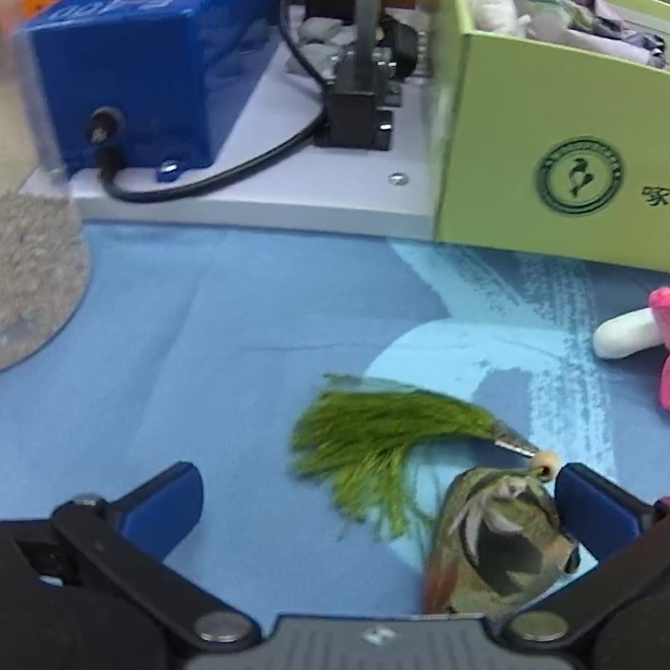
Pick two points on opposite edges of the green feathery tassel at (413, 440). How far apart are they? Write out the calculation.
Physical span: about 5.0 cm
Endpoints: (357, 521), (445, 395)
Span in the image = sqrt((445 - 357)^2 + (521 - 395)^2) = 154 px
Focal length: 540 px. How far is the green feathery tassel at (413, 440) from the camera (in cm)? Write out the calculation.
Distance = focal length * physical span / span in the image = 540 * 5.0 / 154 = 17.5 cm
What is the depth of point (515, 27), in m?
0.221
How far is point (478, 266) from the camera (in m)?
0.229
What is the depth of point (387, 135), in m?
0.258
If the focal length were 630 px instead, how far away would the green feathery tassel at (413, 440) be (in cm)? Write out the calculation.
Distance = focal length * physical span / span in the image = 630 * 5.0 / 154 = 20.5 cm
